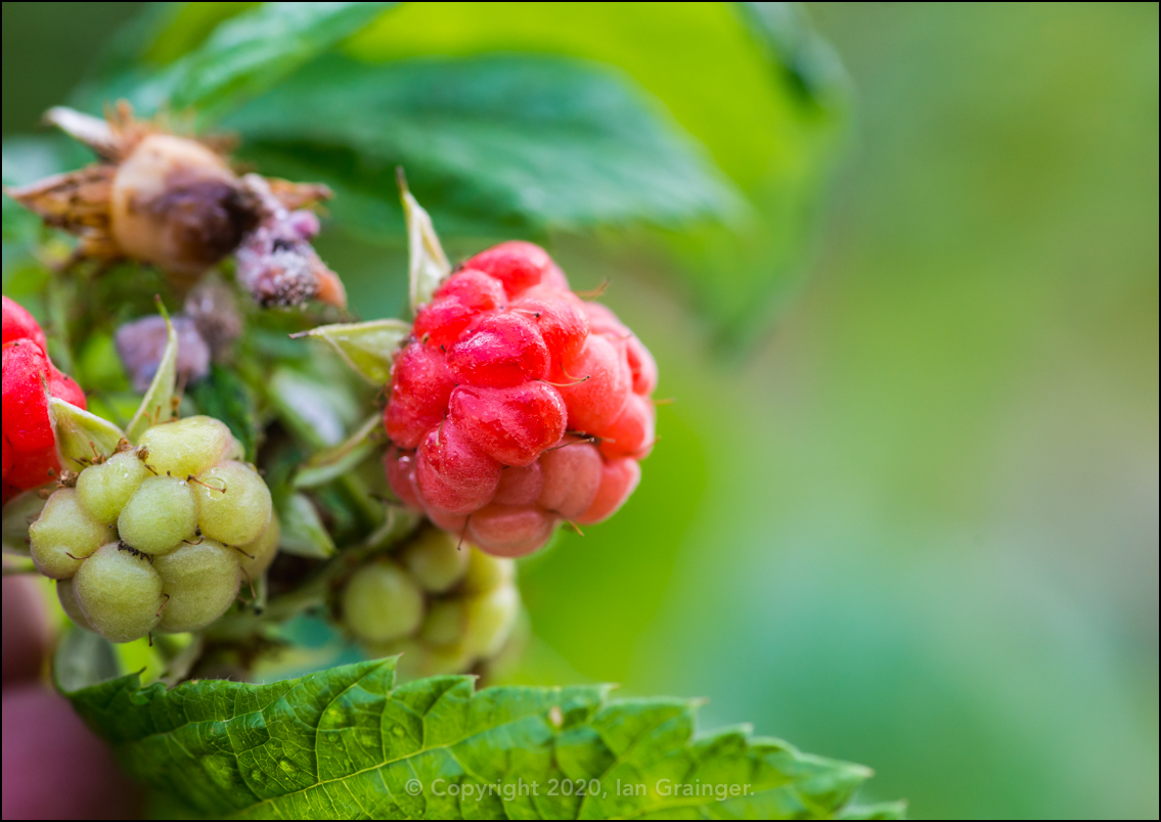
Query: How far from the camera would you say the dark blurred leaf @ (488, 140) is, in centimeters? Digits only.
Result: 11.9
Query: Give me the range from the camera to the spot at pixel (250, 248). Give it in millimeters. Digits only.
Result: 90
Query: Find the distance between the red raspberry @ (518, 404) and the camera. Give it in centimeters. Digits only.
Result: 7.7
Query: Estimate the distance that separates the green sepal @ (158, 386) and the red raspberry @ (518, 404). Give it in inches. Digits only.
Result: 0.8
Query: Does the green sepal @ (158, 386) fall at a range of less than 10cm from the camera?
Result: Yes.
